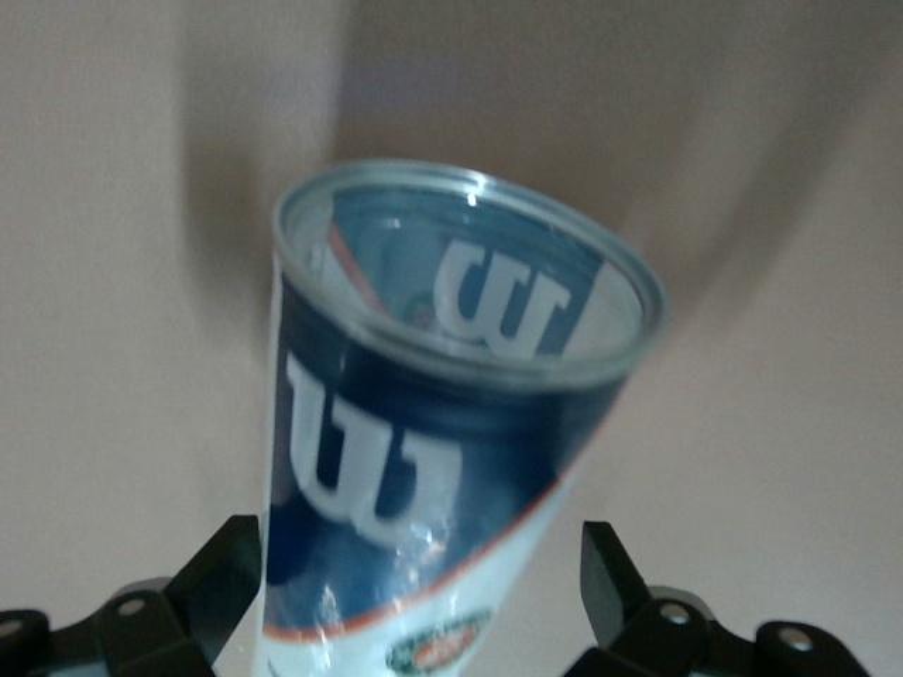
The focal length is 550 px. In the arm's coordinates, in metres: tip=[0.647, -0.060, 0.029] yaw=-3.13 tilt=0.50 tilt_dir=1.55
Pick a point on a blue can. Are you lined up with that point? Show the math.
Blue can: pixel (462, 323)
Going straight down, the gripper lands at: (421, 551)
Gap right in the picture ≈ 0.013 m
Gap up in the picture ≈ 0.068 m
Picture right, in the arm's axes = (cos(yaw), sin(yaw)) = (cos(-3.13), sin(-3.13)) = (-1.000, -0.012)
Picture up, in the arm's axes = (-sin(yaw), cos(yaw)) = (0.012, -1.000)
Move = gap right × picture right + gap up × picture up = 0.013 × (-1.000, -0.012) + 0.068 × (0.012, -1.000) = (-0.012, -0.068) m
Target = tip + move = (0.647, -0.060) + (-0.012, -0.068) = (0.635, -0.128) m
Length of the move = √((-0.012)² + (-0.068)²) = 0.069 m
Lined up (within 0.02 m)? 0.069 ≥ 0.02, so no
